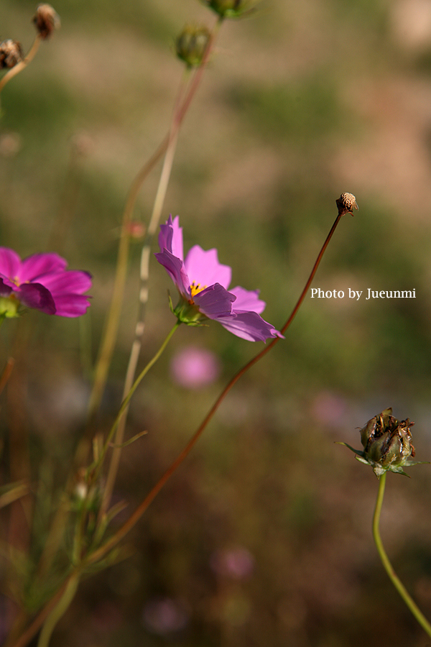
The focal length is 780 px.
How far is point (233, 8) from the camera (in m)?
0.388
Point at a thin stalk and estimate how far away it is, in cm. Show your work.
Location: (147, 250)
Endpoints: (100, 512), (219, 20)
Size in the image = sqrt((219 - 100)**2 + (512 - 20)**2) = 506 px
Actual size ~ 24.7 cm
Depth = focal length * actual size / size in the image = 780 * 24.7 / 506 = 38.1 cm
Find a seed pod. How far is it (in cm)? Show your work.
Location: (192, 44)
Endpoints: (187, 66), (197, 26)
Size in the image = sqrt((197 - 187)**2 + (66 - 26)**2) = 41 px
Actual size ~ 2.1 cm
Depth = focal length * actual size / size in the image = 780 * 2.1 / 41 = 40.0 cm
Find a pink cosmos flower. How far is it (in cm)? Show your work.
Location: (210, 289)
Endpoints: (159, 239), (263, 341)
Size in the image = sqrt((263 - 159)**2 + (341 - 239)**2) = 146 px
Actual size ~ 6.2 cm
Depth = focal length * actual size / size in the image = 780 * 6.2 / 146 = 33.1 cm
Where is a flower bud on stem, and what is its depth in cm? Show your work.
Location: (205, 423)
Endpoints: (90, 563), (340, 213)
Size in the image = sqrt((340 - 90)**2 + (563 - 213)**2) = 430 px
Actual size ~ 17.7 cm
Depth = focal length * actual size / size in the image = 780 * 17.7 / 430 = 32.1 cm
